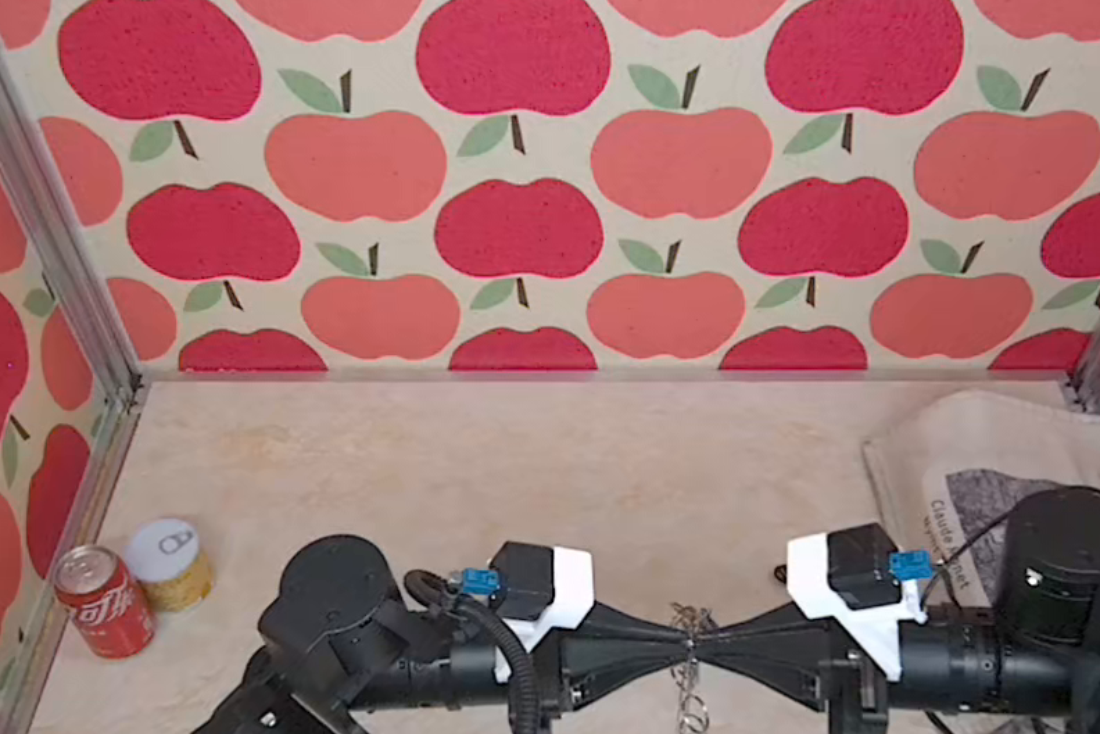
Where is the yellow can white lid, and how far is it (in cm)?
(167, 555), 101.2 cm
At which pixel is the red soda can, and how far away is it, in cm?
(111, 609), 93.1 cm
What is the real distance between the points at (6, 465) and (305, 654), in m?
0.70
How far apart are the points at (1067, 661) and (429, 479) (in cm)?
76.2
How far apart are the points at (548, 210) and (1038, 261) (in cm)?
56.2
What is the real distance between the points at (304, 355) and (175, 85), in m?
0.36
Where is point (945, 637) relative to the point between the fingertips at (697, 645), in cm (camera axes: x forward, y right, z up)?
-5.4, 12.0, 1.4
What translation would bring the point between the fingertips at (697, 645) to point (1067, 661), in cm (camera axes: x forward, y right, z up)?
-7.0, 17.5, 0.4
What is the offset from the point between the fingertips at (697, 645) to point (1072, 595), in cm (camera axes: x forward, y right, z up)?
-11.2, 15.6, 4.2
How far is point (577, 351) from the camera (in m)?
1.27
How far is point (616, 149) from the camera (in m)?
1.06
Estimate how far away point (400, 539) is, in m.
1.09
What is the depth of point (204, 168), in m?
1.07
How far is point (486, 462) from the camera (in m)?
1.17
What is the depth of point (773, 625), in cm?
54.9
